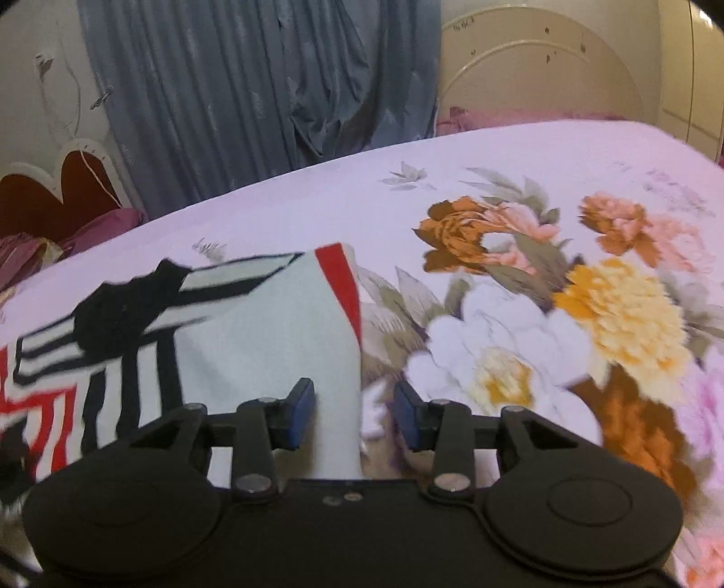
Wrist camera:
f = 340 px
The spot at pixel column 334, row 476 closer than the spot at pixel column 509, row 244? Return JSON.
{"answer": true}
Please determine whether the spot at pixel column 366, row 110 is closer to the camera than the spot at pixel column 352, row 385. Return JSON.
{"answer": false}
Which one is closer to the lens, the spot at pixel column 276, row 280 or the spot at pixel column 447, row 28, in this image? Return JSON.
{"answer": "spot at pixel column 276, row 280"}
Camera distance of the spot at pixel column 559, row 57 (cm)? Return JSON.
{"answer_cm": 112.9}
